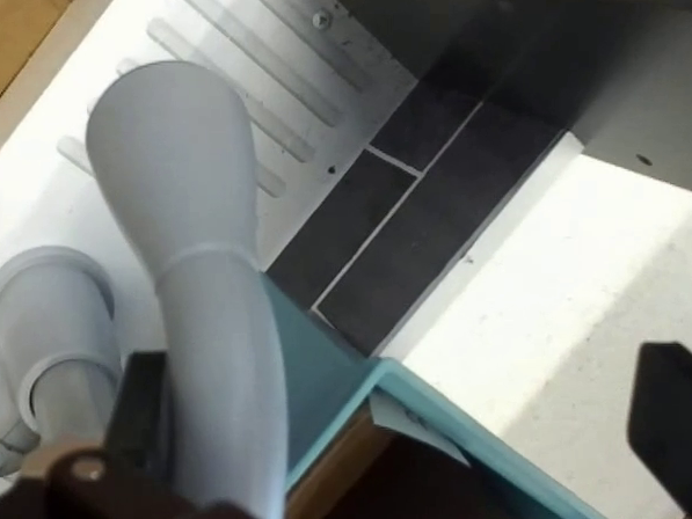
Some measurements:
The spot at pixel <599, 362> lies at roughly 1.34 m from the camera.
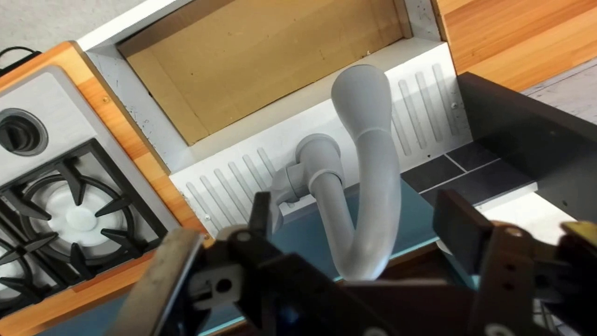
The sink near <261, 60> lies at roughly 0.44 m from the camera.
